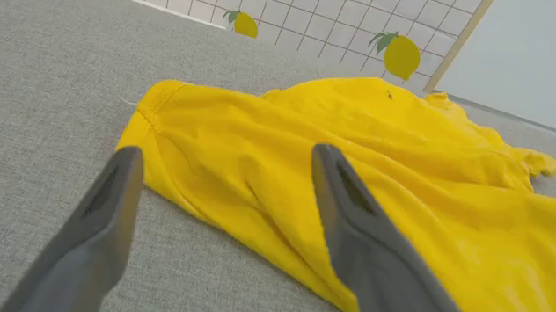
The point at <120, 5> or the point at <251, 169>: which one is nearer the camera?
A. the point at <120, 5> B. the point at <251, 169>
B
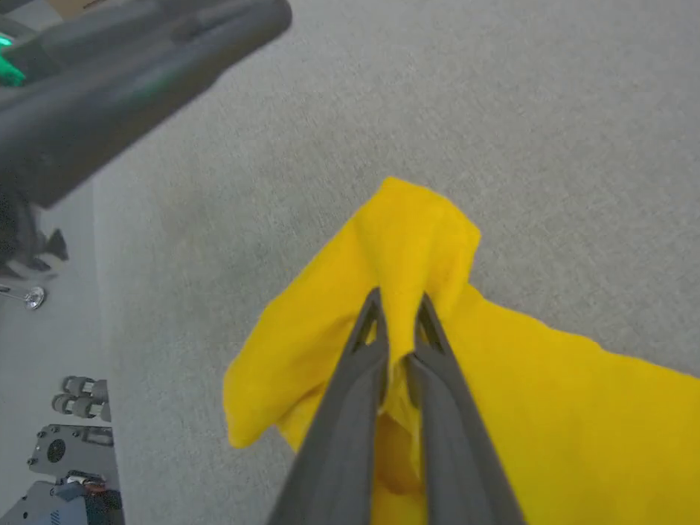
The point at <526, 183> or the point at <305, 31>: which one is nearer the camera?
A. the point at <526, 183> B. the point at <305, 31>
A
